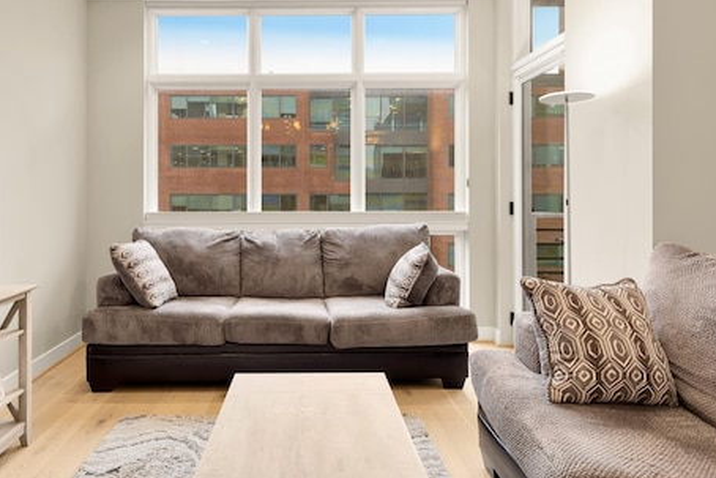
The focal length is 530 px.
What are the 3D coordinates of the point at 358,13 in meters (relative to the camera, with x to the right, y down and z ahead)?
(0.00, -1.96, 4.53)

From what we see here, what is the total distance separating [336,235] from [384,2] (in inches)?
81.7

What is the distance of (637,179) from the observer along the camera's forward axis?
2.81 meters

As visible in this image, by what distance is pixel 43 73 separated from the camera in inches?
137

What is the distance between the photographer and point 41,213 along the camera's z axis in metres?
3.50

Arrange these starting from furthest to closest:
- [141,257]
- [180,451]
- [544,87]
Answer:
[544,87]
[141,257]
[180,451]

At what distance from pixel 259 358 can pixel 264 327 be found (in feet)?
0.66

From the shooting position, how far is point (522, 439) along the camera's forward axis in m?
1.81

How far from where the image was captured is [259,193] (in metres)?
4.59

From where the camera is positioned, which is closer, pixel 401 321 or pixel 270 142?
pixel 401 321

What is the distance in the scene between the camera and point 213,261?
3.89 metres

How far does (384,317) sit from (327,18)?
2.74 m

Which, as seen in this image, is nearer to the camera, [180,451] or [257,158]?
[180,451]

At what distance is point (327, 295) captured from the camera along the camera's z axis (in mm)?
3995

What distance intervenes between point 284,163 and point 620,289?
3052 mm

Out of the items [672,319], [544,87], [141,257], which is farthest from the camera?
[544,87]

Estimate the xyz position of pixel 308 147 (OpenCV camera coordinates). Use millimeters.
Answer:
(-445, -808, 4614)

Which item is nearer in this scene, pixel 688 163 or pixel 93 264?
pixel 688 163

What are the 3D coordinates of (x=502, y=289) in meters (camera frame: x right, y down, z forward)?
(1.17, 0.41, 4.57)

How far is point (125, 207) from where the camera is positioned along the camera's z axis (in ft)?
14.3

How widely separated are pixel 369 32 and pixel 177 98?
1.79m

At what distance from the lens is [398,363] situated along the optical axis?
3448 millimetres

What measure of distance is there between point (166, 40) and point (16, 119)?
1713 millimetres
